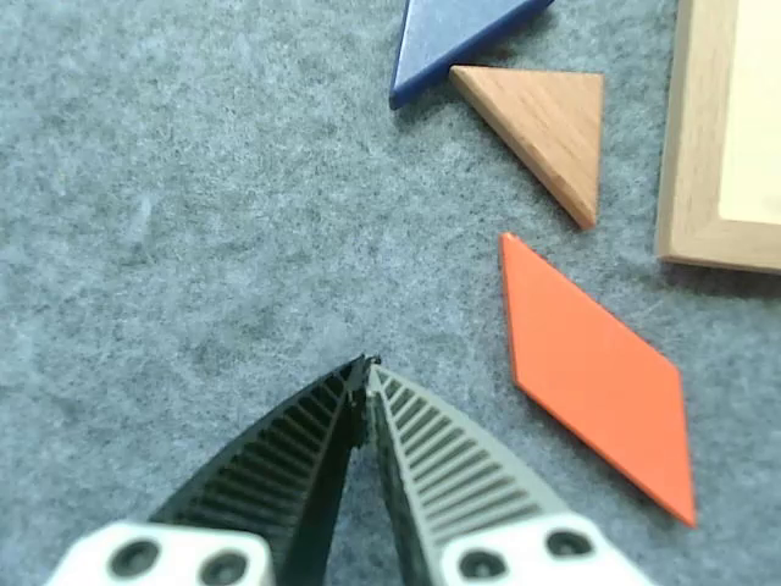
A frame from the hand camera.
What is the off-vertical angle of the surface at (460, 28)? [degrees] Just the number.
87
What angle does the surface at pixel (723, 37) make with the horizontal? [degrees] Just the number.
5
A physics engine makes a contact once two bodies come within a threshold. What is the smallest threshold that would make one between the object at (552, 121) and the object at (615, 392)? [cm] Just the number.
1.2
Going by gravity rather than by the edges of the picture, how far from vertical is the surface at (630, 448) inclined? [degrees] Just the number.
89
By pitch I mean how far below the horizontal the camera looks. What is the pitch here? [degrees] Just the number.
86
